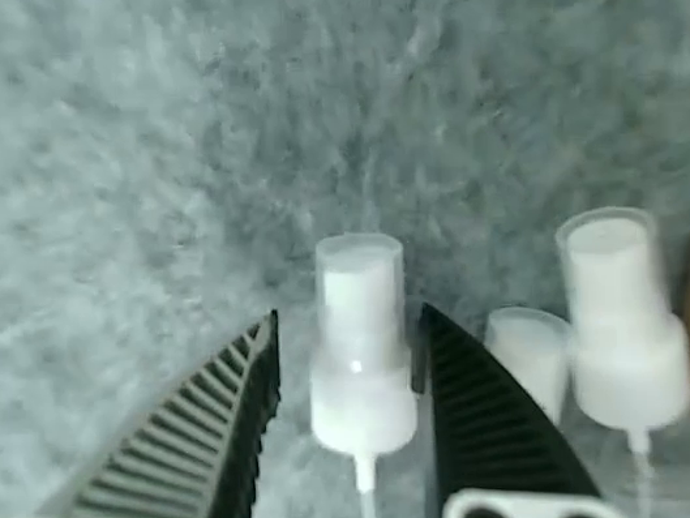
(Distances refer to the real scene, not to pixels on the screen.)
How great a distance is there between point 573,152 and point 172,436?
9.5 cm

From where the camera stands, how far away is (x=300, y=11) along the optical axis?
0.377 ft

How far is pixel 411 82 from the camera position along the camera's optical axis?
0.119 metres

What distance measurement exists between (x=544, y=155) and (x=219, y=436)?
0.084 metres

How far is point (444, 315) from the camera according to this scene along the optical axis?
5.18 inches

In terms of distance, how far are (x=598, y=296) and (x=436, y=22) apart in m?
0.062

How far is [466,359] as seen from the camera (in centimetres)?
11.2

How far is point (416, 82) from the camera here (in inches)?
4.67

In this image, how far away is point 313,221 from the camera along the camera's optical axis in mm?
126

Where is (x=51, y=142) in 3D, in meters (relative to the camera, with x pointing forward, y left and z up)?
(0.122, 0.060, 0.024)

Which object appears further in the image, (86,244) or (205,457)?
(86,244)

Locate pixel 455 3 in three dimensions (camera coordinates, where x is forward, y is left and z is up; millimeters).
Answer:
(115, -21, 49)

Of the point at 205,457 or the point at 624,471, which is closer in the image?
the point at 205,457

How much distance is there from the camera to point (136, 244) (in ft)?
0.410

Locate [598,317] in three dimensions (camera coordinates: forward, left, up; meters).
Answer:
(0.117, -0.050, -0.012)

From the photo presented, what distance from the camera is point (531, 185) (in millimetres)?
124

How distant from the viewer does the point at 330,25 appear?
0.379ft

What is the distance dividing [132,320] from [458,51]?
0.292 feet

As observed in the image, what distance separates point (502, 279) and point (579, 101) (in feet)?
0.131

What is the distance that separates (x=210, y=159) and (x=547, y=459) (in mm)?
84
